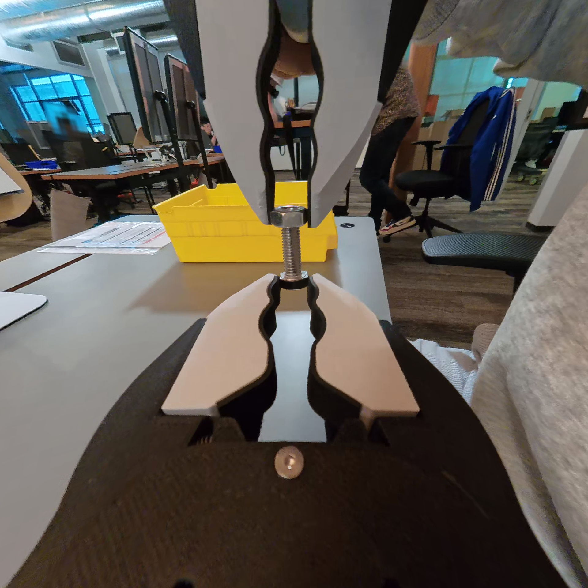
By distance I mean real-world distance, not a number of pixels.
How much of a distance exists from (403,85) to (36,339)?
2.091m

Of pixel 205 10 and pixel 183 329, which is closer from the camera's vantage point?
pixel 205 10

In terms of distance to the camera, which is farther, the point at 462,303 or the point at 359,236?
the point at 462,303

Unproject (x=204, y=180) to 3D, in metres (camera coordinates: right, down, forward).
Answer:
(-1.105, -1.399, 3.034)

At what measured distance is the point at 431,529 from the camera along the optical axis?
41 millimetres

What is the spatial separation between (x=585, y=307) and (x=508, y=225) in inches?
134.78

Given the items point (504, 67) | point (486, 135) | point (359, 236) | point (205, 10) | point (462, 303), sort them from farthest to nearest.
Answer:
point (486, 135)
point (462, 303)
point (359, 236)
point (504, 67)
point (205, 10)

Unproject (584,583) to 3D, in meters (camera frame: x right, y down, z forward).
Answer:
(0.152, 0.152, 0.130)

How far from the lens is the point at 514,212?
9.929ft

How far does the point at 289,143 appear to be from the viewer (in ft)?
5.084

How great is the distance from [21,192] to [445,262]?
0.593 meters

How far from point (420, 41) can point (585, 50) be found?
12.8 cm

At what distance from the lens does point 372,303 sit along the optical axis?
1.059ft

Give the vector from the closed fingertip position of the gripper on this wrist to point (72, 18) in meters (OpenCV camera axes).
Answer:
(-3.794, -4.708, 4.076)

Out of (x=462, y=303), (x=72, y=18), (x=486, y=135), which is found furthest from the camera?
(x=72, y=18)

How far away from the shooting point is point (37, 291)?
0.395m

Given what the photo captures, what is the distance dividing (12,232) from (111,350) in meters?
4.667

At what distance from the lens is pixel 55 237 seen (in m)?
2.075

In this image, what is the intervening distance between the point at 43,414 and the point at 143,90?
1107 mm

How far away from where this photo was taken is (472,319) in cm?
143.4

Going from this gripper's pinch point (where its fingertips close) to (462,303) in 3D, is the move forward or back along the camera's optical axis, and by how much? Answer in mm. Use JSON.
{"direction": "forward", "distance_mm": 1429}

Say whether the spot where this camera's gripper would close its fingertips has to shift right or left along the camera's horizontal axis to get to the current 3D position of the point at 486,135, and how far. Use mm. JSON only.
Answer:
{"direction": "right", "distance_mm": 1336}

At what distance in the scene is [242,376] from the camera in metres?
0.072

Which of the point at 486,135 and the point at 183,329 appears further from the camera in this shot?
the point at 486,135

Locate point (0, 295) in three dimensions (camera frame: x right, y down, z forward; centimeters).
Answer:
(-45.4, 0.2, 38.1)

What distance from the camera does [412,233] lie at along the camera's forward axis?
2.603 metres

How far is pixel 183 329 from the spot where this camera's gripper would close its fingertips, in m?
0.208
